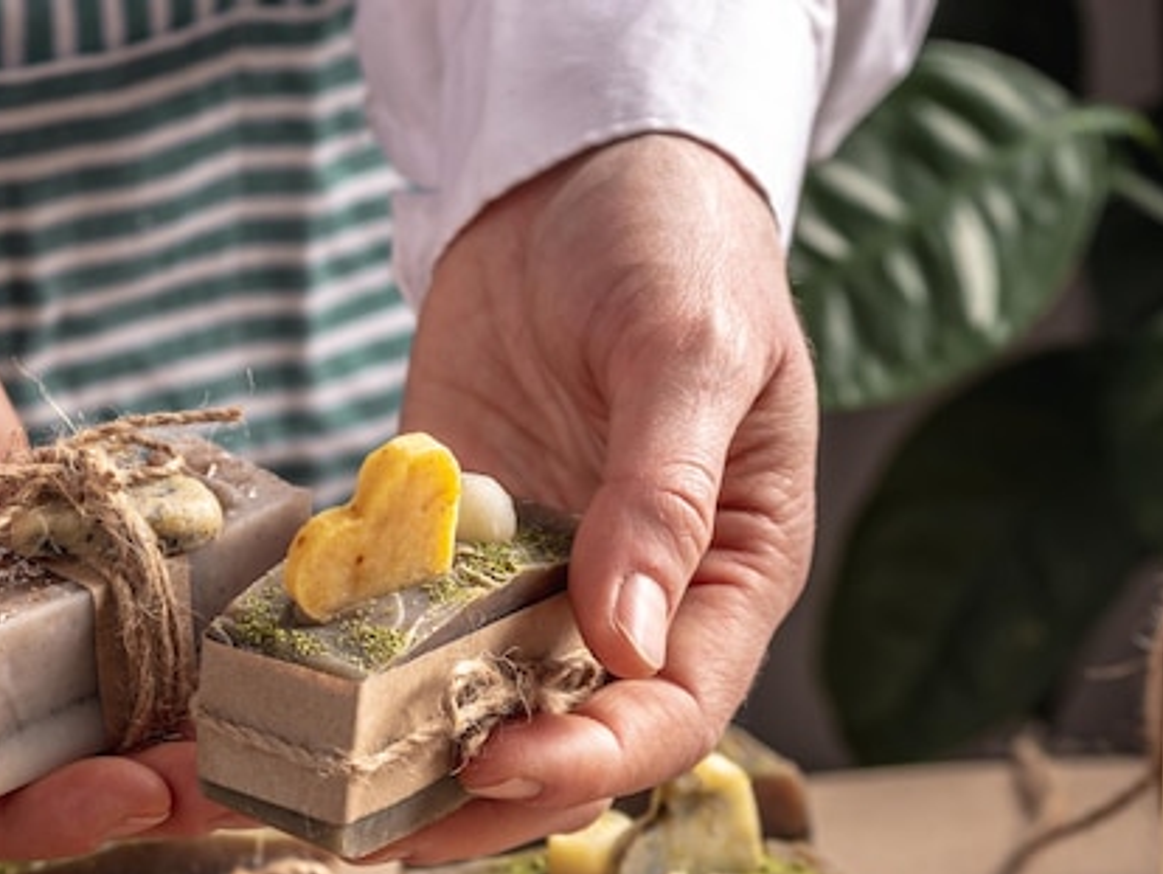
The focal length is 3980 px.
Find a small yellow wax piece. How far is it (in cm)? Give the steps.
Position in the image: (380, 529)
Edges: (299, 608), (453, 456)
Size in pixels = sqrt((453 - 299)^2 + (608 - 456)^2) = 216 px
Physical size ≈ 3.3 cm
Depth = focal length * physical size / size in pixels = 3980 * 3.3 / 216 = 60.8 cm
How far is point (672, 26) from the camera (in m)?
0.73
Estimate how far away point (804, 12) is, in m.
0.76
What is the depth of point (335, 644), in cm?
60.3
